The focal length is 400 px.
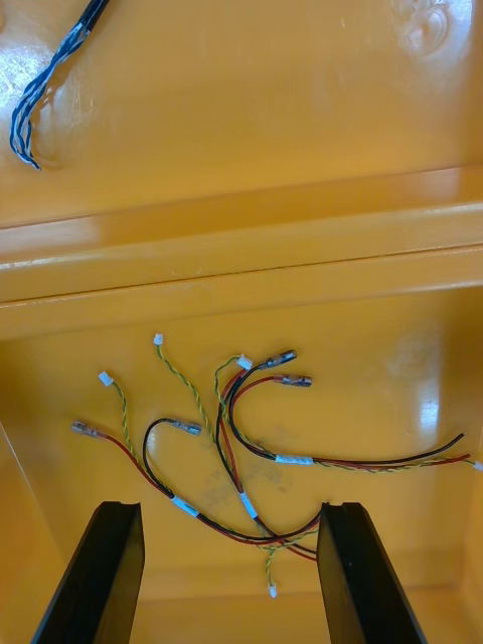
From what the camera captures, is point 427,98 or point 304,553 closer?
point 427,98

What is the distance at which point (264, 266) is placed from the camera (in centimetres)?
13.9

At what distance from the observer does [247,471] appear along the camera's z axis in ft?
0.851

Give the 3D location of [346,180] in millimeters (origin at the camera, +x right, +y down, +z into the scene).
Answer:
(53, -66, 186)

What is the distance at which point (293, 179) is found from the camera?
0.612 feet

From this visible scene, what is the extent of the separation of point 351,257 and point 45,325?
115 mm

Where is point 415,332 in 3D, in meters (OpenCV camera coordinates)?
(0.101, 0.006, 0.219)

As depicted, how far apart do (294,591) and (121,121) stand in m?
0.343

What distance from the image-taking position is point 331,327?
0.715ft

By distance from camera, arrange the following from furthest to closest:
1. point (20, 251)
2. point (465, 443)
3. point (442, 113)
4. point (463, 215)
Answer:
1. point (465, 443)
2. point (442, 113)
3. point (20, 251)
4. point (463, 215)

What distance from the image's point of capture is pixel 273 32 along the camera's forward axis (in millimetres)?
164

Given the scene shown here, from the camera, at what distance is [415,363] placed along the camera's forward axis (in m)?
0.226

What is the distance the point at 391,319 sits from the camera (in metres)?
0.216

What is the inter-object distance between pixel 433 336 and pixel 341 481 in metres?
0.114

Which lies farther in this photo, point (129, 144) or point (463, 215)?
point (129, 144)

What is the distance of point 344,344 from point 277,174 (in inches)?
3.88

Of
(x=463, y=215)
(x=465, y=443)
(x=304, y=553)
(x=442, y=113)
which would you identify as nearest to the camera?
(x=463, y=215)

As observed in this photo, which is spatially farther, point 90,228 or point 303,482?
point 303,482

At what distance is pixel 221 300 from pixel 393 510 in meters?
0.222

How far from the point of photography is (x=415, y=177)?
180mm

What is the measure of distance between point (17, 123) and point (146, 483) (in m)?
0.220

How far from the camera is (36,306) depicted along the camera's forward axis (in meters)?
0.147

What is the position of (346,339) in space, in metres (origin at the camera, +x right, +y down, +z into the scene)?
(0.063, 0.010, 0.221)
